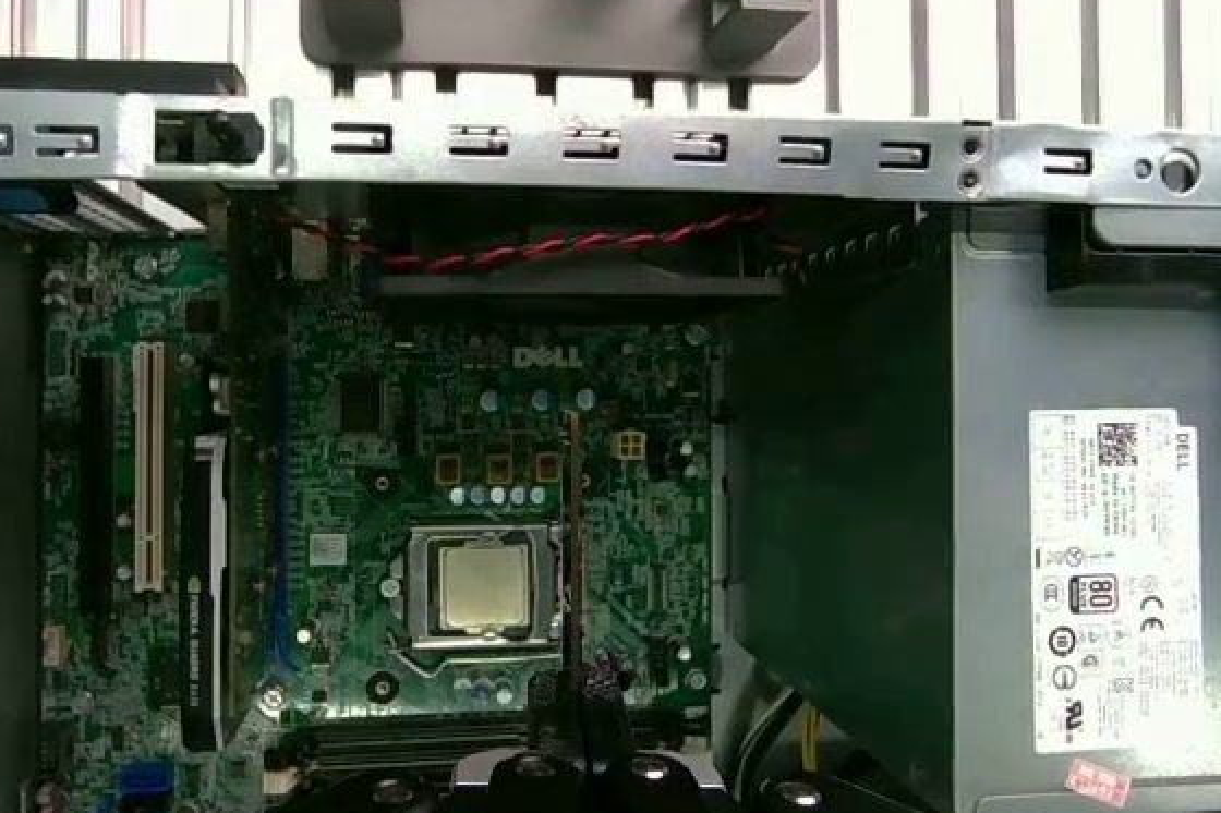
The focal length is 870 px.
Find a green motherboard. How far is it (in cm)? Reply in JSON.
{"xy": [312, 511], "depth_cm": 31.5}
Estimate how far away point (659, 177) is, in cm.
17.0
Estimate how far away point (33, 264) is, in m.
0.302
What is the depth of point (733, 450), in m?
0.334
